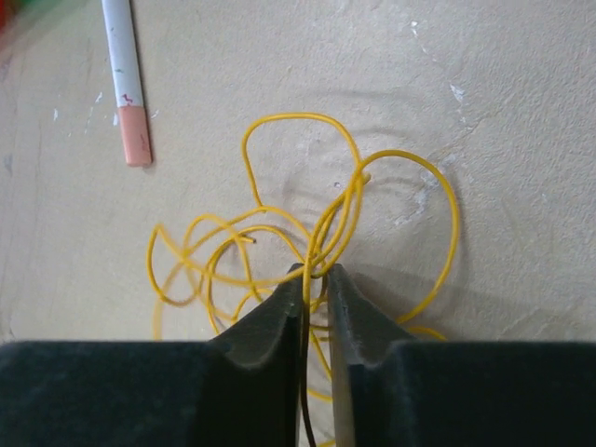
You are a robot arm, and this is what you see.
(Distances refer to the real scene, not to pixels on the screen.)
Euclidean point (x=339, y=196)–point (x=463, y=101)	0.05 m
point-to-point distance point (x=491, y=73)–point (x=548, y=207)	0.04 m
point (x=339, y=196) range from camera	0.15 m
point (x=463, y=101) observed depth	0.13 m
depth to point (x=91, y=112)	0.25 m
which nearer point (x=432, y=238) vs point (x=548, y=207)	Point (x=548, y=207)
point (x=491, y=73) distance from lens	0.12 m
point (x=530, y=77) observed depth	0.11 m
